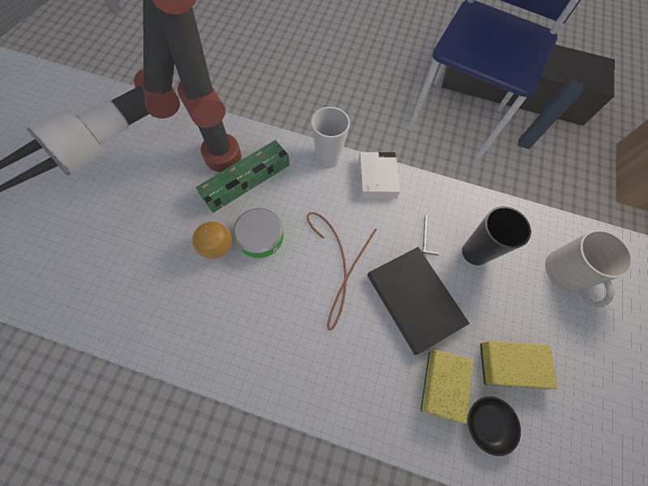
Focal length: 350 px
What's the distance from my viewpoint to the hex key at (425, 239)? Roughly 63.5 cm from the viewpoint.
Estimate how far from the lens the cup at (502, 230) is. Depth: 58.5 cm.
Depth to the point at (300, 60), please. I'd estimate 202.2 cm.
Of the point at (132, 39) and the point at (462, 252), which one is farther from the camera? The point at (132, 39) is the more distant one.
